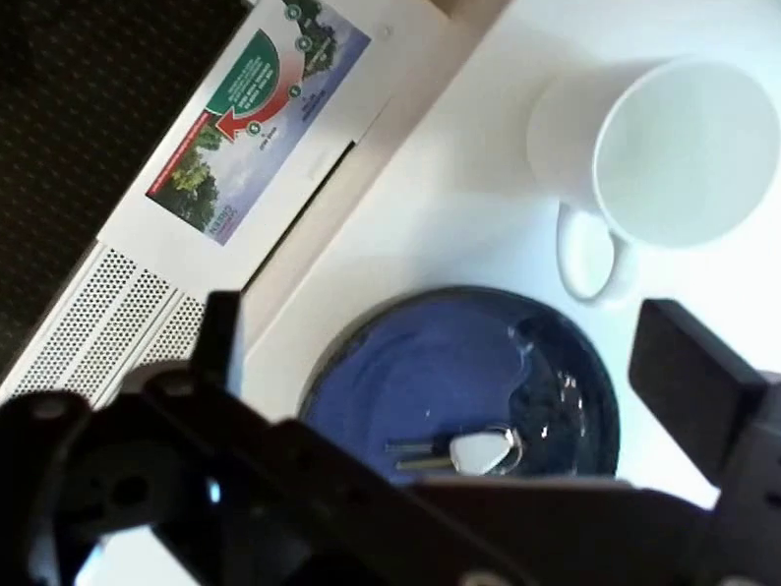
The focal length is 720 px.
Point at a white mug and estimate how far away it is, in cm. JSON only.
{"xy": [687, 154], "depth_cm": 34.9}
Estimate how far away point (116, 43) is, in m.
1.13
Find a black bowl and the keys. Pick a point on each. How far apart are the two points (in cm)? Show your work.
Black bowl: pixel (411, 350), depth ≈ 43.3 cm
Keys: pixel (482, 450), depth ≈ 43.5 cm
Offset across the image ≈ 7.4 cm
Depth offset = 43.5 − 43.3 = 0.2 cm
Straight-line distance = √(offset across the image² + depth offset²) = √(7.4² + 0.2²) = 7.4 cm
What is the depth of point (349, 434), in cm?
44.0
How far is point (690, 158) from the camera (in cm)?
34.9
